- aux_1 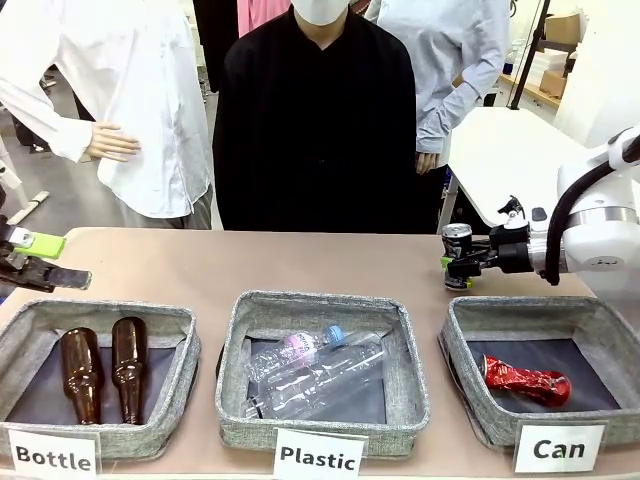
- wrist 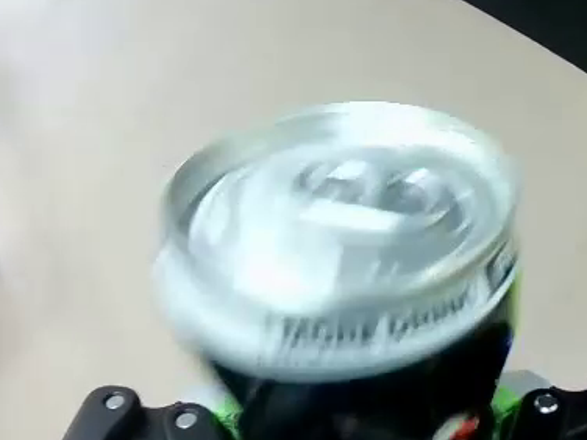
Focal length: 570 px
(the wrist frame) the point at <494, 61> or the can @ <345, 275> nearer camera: the can @ <345, 275>
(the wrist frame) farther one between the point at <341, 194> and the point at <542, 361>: the point at <542, 361>
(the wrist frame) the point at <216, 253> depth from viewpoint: 10 centimetres
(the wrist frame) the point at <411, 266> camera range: 9 centimetres
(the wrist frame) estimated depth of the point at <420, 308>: 9 centimetres
